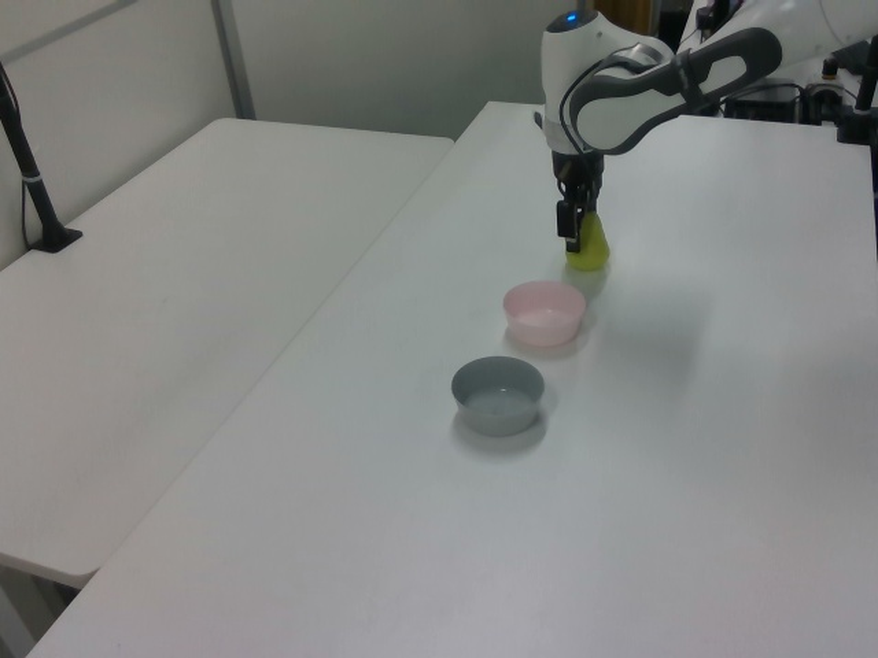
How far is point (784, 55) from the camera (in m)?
0.91
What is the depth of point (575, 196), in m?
1.23
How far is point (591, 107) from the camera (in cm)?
101.2
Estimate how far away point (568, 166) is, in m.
1.20
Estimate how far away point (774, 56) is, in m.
0.91
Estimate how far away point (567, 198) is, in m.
1.22
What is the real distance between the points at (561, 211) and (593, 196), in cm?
11.4
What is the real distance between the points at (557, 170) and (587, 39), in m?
0.21
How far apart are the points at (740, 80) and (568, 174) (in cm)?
31.9
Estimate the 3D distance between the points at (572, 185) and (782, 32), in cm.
38.0
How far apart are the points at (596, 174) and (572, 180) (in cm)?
3.4
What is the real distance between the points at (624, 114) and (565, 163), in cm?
20.4
